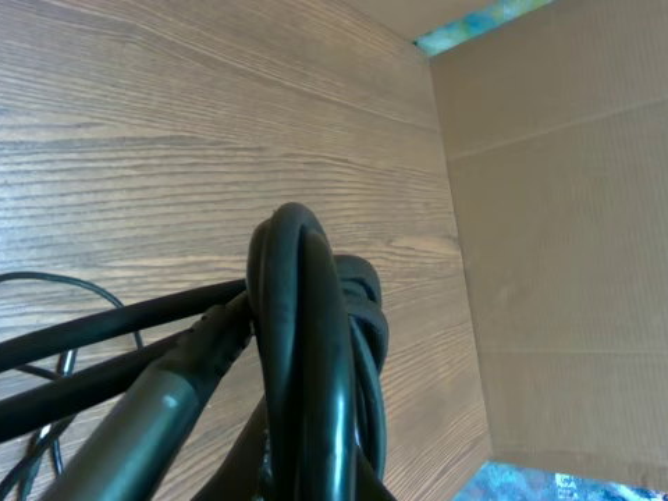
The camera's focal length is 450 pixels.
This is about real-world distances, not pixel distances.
| distance from the spot at (478, 141) to the spot at (505, 184) | 10.0 centimetres |
| distance from the spot at (226, 120) to the spot at (327, 64) | 23.2 centimetres |
| the spot at (615, 75) ↔ the spot at (322, 74) distance | 47.3 centimetres |
| front-most of the spot at (505, 184), the spot at (615, 75) | the spot at (615, 75) |
| camera depth of the spot at (322, 74) | 63.0 centimetres |
| viewer distance to the spot at (478, 141) | 87.7 centimetres |
| larger camera distance the spot at (86, 177) or the spot at (327, 64) | the spot at (327, 64) |
| depth reading for the spot at (226, 120) | 48.2 centimetres |
